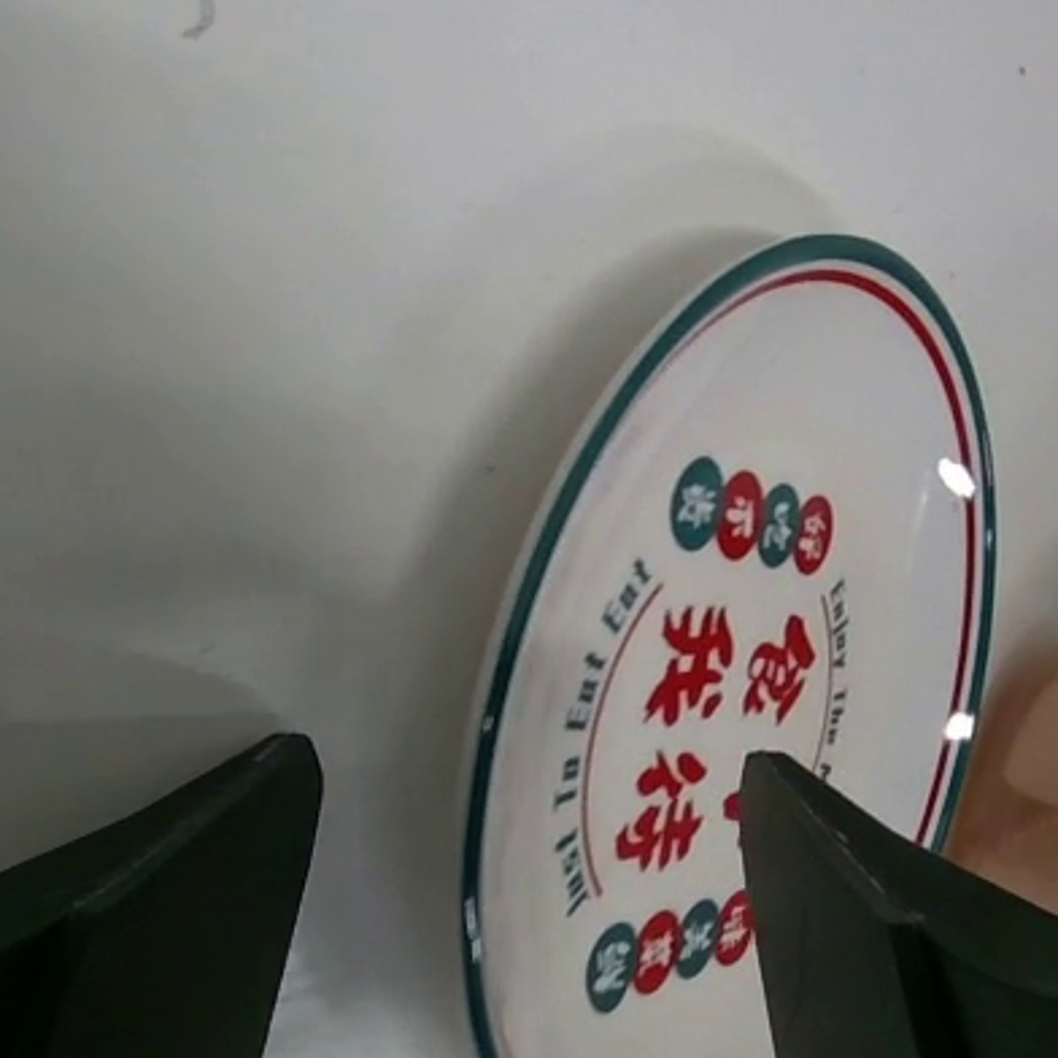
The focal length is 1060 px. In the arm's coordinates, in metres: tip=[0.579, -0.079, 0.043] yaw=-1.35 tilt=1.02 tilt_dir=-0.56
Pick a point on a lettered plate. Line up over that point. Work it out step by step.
Lettered plate: at (757, 570)
Spot straight below the gripper: (495, 757)
Gap right in the picture: about 0.095 m
Gap up in the picture: about 0.015 m
Picture right, in the arm's axes = (cos(yaw), sin(yaw)) = (cos(-1.35), sin(-1.35)) = (0.219, -0.976)
Picture up, in the arm's axes = (-sin(yaw), cos(yaw)) = (0.976, 0.219)
Move = gap right * picture right + gap up * picture up = 0.095 * (0.219, -0.976) + 0.015 * (0.976, 0.219) = (0.035, -0.089) m
New position = tip + move = (0.579, -0.079) + (0.035, -0.089) = (0.614, -0.168) m
Length of the move = sqrt(0.035^2 + (-0.089)^2) = 0.096 m
Lined up already (within 0.02 m)? 0.096 >= 0.02, so no
